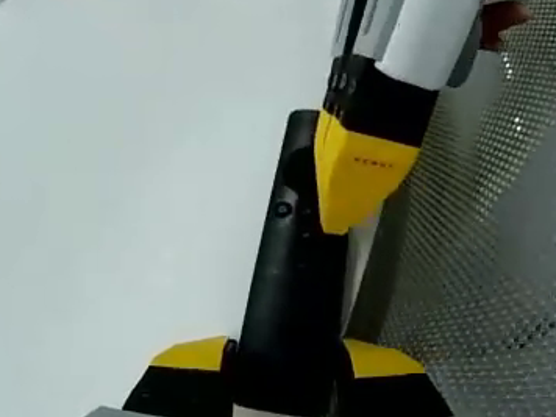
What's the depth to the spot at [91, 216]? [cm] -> 16.2 cm.
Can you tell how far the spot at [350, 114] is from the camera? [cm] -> 8.6 cm.
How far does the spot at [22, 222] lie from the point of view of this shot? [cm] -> 16.1 cm.
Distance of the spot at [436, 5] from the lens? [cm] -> 6.3 cm.
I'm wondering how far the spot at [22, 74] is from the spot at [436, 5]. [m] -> 0.385 m.
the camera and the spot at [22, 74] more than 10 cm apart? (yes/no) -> Yes.
